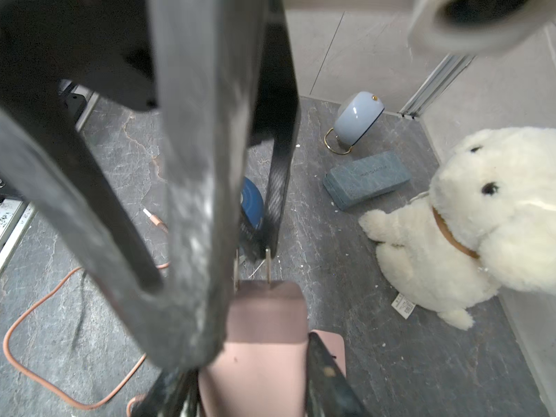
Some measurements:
What is the true 3D distance from pixel (56, 398) to pixel (84, 309)? Report lengths in mm. -> Roughly 77 mm.
Judge whether pixel (84, 309) lies more than 100 mm away from the camera. -> Yep.
Looking at this photo, what's the depth of pixel (526, 96)? Report lengths in mm. -> Its depth is about 456 mm.
Pixel (486, 187) to pixel (112, 351), how far? Report lengths in mm. -> About 417 mm apart.
From this vantage point, how far off is pixel (112, 351)? Report lengths in mm. -> Roughly 238 mm from the viewpoint.
From the camera, how far is pixel (486, 187)? Report lengths in mm. -> About 249 mm from the camera.
